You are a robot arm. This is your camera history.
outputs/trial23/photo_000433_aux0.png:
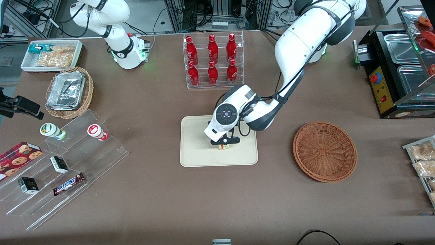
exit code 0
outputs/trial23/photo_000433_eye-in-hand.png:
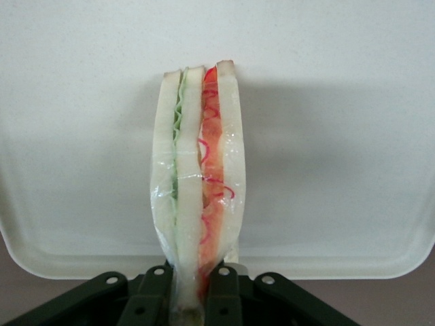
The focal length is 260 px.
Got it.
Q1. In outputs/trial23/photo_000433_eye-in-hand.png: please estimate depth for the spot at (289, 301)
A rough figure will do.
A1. About 96 millimetres.

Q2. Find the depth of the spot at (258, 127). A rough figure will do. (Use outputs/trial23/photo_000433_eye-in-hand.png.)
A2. About 194 millimetres.

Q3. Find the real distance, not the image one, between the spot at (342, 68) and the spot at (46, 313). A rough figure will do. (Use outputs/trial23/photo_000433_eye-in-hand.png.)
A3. About 205 millimetres.

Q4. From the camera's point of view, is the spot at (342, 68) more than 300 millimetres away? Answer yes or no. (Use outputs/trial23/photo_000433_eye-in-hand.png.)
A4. No.

